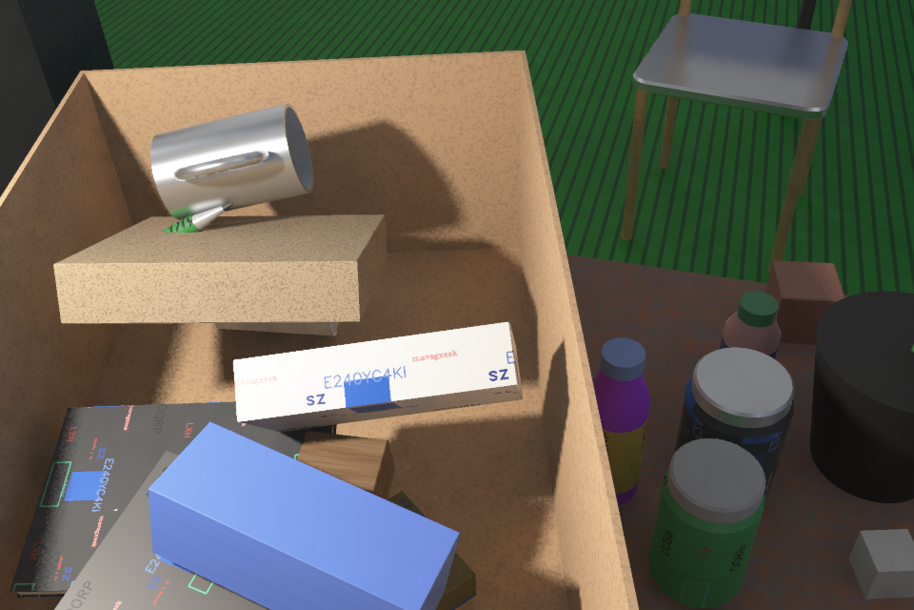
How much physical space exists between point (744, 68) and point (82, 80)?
1.694 m

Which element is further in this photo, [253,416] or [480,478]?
[480,478]

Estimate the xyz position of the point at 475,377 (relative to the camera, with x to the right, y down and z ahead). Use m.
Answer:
(0.011, 0.044, 0.551)

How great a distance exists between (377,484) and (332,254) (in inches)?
6.70

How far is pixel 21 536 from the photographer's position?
657 mm

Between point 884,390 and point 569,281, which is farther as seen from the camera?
point 884,390

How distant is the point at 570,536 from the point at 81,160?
531 millimetres

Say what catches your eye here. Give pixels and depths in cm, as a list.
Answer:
- bottle (623, 411): 63.3 cm
- jar (740, 404): 63.7 cm

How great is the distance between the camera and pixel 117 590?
1.771 ft

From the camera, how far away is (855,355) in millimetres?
648

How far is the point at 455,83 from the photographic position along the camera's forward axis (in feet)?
2.718

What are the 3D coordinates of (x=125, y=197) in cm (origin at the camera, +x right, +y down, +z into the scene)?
(-32.9, -10.6, 89.7)

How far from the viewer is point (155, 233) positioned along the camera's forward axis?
2.387 feet

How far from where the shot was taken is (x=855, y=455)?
0.666 meters

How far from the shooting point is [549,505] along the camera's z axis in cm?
69.8

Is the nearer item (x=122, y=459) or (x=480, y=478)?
(x=122, y=459)

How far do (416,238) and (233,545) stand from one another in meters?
0.489

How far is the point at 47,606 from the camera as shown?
647mm
